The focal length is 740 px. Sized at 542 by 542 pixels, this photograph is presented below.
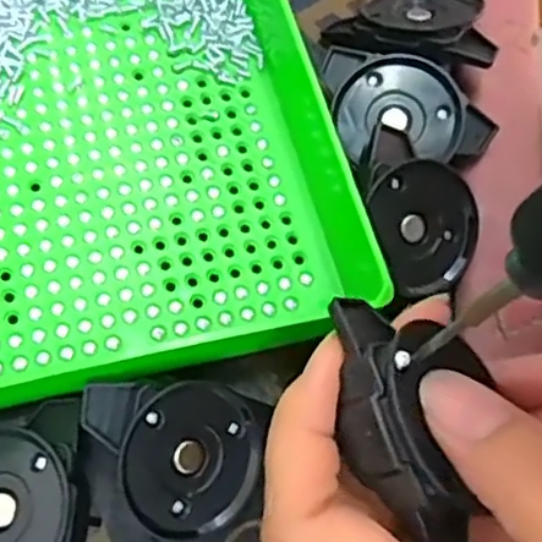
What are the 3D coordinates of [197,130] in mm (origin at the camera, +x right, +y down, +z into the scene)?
(-25, -48, 250)

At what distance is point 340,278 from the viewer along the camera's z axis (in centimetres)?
24.0

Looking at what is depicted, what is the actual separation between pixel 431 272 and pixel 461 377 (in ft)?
0.258

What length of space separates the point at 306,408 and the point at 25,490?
83mm

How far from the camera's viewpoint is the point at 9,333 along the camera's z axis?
215mm

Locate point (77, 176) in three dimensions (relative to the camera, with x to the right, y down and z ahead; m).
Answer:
(-0.063, -0.031, 0.235)

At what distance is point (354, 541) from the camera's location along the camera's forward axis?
0.156 meters

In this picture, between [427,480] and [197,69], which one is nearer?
[427,480]

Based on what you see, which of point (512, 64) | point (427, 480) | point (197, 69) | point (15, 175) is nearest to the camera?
point (427, 480)

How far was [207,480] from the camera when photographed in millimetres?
209

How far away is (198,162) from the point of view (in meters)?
0.245

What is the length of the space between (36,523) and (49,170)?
109mm

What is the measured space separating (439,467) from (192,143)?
0.438 ft

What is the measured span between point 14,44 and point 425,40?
0.142 metres

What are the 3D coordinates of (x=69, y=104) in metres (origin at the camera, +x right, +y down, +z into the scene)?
(-0.069, -0.057, 0.243)

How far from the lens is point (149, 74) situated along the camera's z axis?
9.97 inches

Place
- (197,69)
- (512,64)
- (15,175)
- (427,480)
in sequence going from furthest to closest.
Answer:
1. (512,64)
2. (197,69)
3. (15,175)
4. (427,480)

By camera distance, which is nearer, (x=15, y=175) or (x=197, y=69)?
(x=15, y=175)

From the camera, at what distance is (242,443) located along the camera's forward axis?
8.45 inches

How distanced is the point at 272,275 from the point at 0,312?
0.085 meters

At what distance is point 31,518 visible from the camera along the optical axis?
19.2 centimetres

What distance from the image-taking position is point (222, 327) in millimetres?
227

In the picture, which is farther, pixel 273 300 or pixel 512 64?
pixel 512 64
